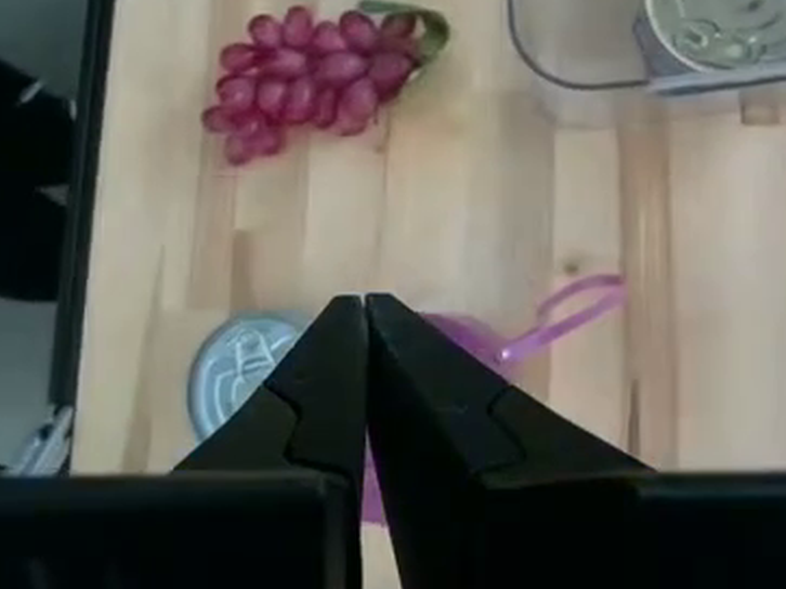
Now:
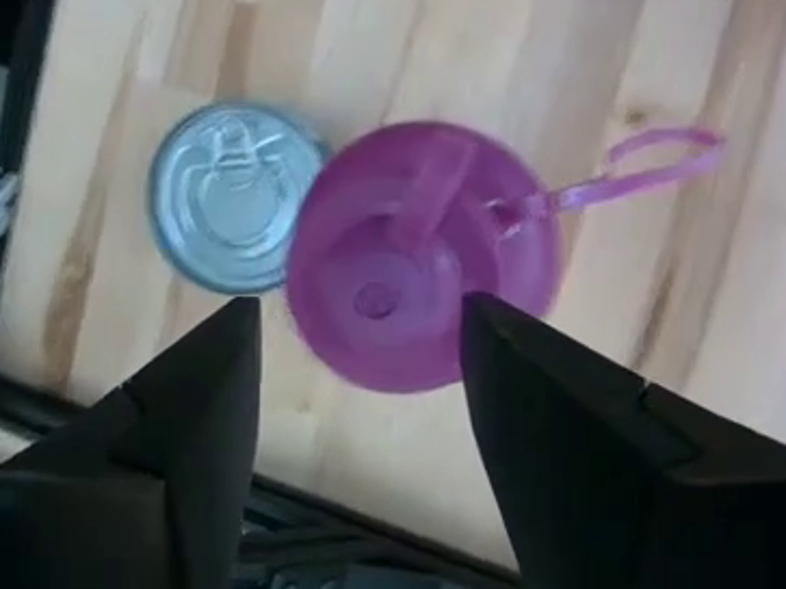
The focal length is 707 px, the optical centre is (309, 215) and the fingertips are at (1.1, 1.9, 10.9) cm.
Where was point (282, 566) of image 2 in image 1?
out of view
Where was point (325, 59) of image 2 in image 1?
[314, 265]
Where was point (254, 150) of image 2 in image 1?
[269, 352]
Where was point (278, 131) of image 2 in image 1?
[286, 332]
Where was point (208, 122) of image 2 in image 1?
[229, 336]
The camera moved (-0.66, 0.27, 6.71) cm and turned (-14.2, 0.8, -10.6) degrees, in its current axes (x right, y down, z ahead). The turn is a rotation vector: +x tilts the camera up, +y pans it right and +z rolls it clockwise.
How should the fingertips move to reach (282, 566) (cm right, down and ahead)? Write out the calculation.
In image 1: out of view, so can't triangulate
Estimated depth ≈ 28.3 cm
Right of the camera ≈ -1.1 cm
Down from the camera ≈ 14.2 cm
From the fingertips = (right, down, depth) - fingertips = (-1.1, 14.2, 28.3) - (1.1, 1.9, 10.9) = (-2.2, 12.3, 17.4) cm
Between the fingers? no
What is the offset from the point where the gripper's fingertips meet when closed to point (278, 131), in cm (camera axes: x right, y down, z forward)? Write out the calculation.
In image 1: (286, 332)
Lens distortion: small, but there's too little parallax to triangulate reliably
Estimated depth ≈ 30.2 cm
Right of the camera = (x - centre x) * depth / focal length = (278 - 309) * 30.2 / 707 = -1.3 cm
Down from the camera = (y - centre y) * depth / focal length = (131 - 215) * 30.2 / 707 = -3.6 cm
From the fingertips = (right, down, depth) - fingertips = (-1.3, -3.6, 30.2) - (1.1, 1.9, 10.9) = (-2.4, -5.5, 19.3) cm
Between the fingers? no
